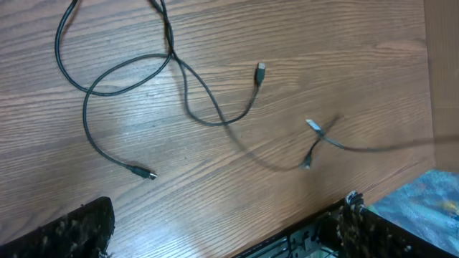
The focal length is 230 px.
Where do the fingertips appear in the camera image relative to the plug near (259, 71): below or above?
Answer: below
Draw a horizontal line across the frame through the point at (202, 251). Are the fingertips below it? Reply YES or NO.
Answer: NO
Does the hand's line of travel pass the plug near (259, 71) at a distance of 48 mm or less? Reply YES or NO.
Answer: NO
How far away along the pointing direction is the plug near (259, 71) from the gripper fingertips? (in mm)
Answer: 398 mm
